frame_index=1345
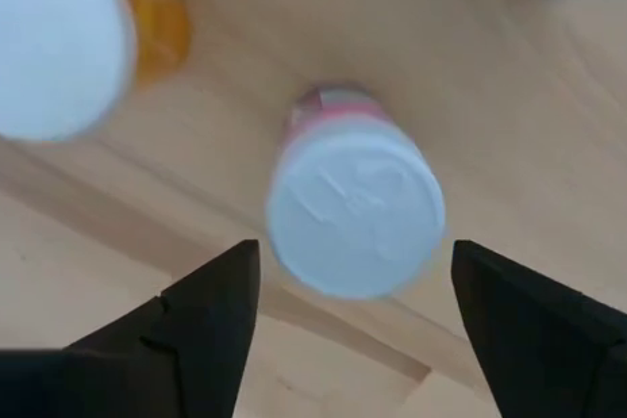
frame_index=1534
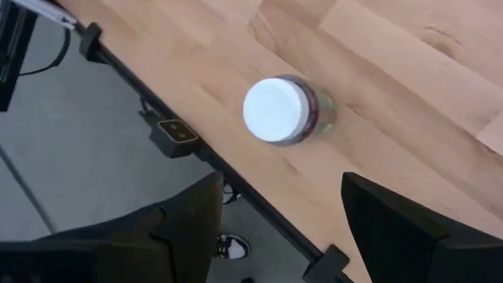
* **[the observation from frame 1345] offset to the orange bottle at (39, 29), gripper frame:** left by 3 inches; up by 2 inches; back by 0 inches
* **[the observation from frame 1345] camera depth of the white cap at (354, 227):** 4 inches
